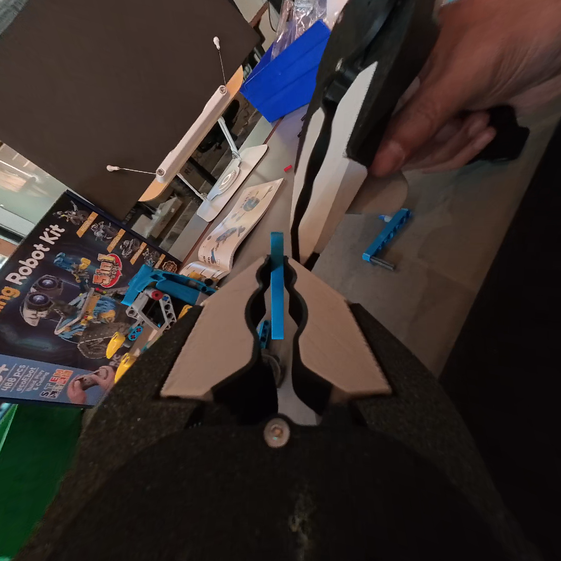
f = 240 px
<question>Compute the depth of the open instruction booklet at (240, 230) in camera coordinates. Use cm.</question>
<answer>38.9 centimetres</answer>
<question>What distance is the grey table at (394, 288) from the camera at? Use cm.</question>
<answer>18.0 centimetres</answer>
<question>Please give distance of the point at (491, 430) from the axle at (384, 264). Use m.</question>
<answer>0.119 metres</answer>
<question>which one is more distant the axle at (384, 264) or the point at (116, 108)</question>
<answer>The point at (116, 108)</answer>
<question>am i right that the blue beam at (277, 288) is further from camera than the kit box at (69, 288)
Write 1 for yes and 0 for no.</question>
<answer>0</answer>
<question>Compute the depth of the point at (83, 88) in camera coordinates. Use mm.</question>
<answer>398 millimetres</answer>
